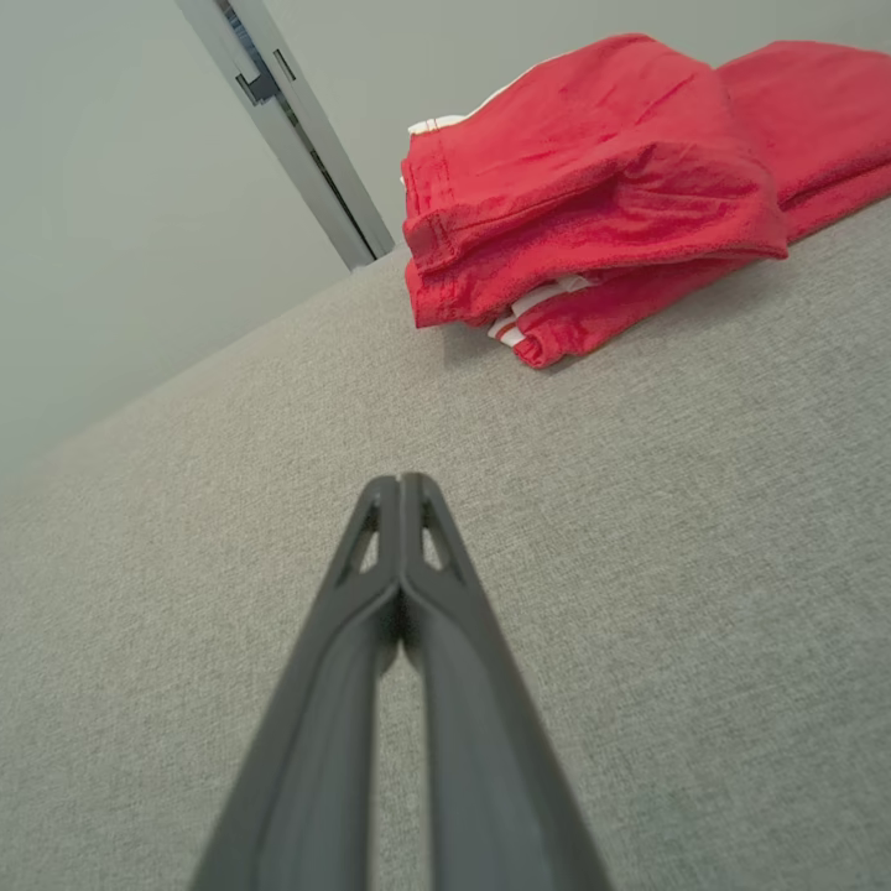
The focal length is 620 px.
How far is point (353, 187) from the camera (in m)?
0.778
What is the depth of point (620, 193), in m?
0.232
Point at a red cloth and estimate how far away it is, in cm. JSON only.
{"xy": [641, 171], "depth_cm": 22.3}
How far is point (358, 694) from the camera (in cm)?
6.7
